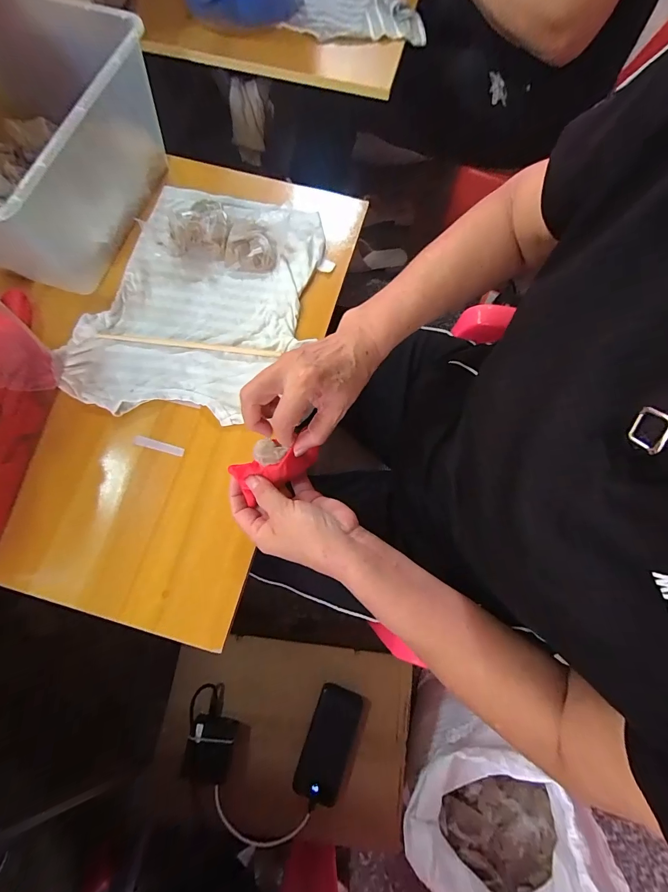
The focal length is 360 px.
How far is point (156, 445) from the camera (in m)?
0.406
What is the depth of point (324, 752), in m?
0.588
